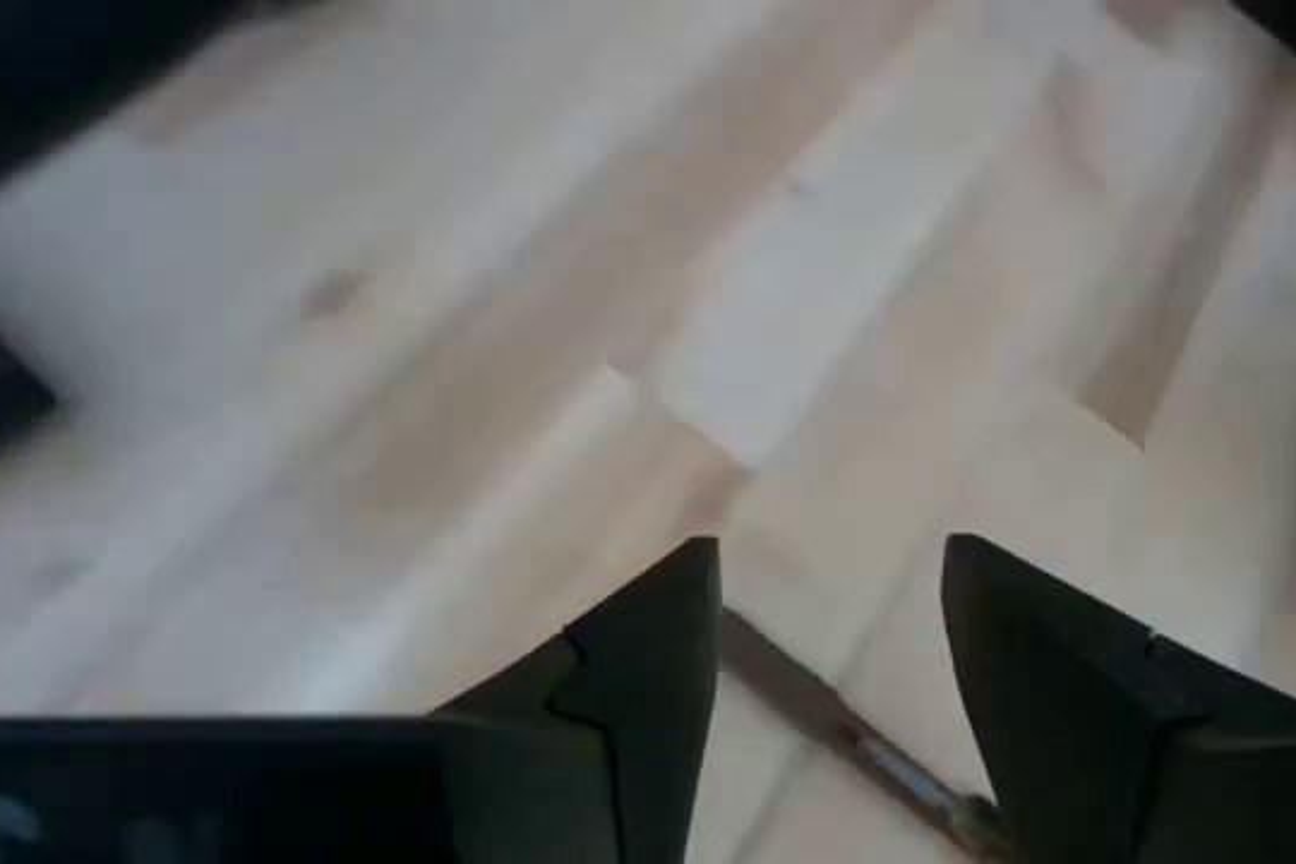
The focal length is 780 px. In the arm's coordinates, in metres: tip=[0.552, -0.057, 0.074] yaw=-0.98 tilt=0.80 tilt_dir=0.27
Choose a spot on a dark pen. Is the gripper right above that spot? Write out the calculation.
Dark pen: at (826, 714)
Spot straight below the gripper: (717, 642)
Error right in the image ≈ 0.025 m
Error up in the image ≈ -0.014 m
Image right, in the arm's axes = (cos(yaw), sin(yaw)) = (cos(-0.98), sin(-0.98)) = (0.557, -0.830)
Image up, in the arm's axes = (-sin(yaw), cos(yaw)) = (0.830, 0.557)
Move = error right × image right + error up × image up = 0.025 × (0.557, -0.830) + (-0.014) × (0.830, 0.557) = (0.002, -0.029) m
Target = tip + move = (0.552, -0.057) + (0.002, -0.029) = (0.554, -0.086) m
Length of the move = √(0.002² + (-0.029)²) = 0.029 m
Lined up (within 0.02 m)? 0.029 ≥ 0.02, so no
